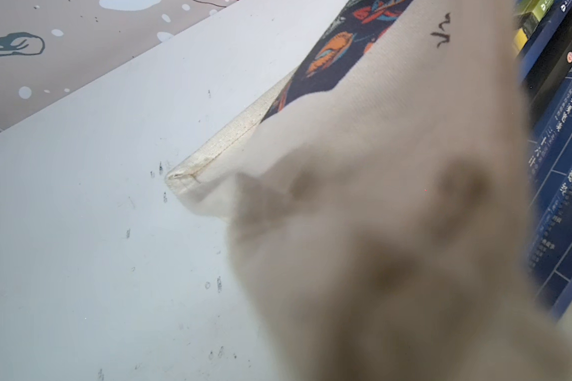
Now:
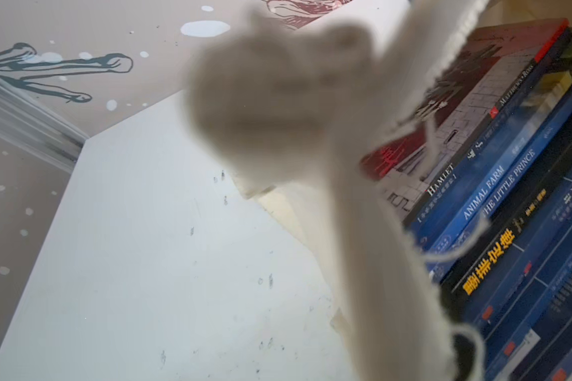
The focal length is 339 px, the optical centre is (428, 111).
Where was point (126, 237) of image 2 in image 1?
[51, 244]
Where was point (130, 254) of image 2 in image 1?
[57, 263]
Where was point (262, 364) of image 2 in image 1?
[211, 375]
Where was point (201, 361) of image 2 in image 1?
[144, 377]
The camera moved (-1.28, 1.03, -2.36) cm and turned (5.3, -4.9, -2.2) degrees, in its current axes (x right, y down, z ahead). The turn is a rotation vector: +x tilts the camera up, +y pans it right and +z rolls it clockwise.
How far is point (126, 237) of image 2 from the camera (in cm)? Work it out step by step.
Match in image 1: (51, 244)
Lens distortion: small, but non-square pixels can throw off triangulation
Depth ~ 37.5 cm
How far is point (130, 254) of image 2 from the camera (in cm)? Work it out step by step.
Match in image 1: (57, 263)
Lens distortion: small, but non-square pixels can throw off triangulation
Depth ~ 35.8 cm
